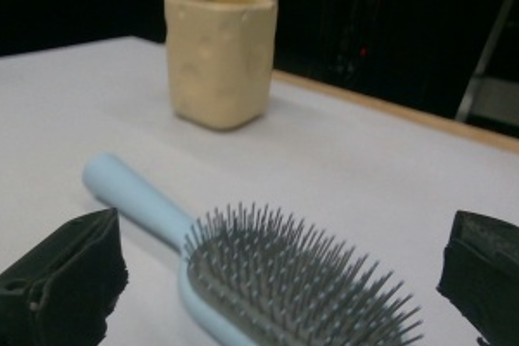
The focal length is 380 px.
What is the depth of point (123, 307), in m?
0.19
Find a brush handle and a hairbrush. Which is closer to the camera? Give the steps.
Brush handle: pixel (113, 180), depth ≈ 24.4 cm
Hairbrush: pixel (301, 313), depth ≈ 15.5 cm
Compare the depths: 15.5 < 24.4
Closer: hairbrush
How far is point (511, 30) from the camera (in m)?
1.42
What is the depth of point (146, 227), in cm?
24.4
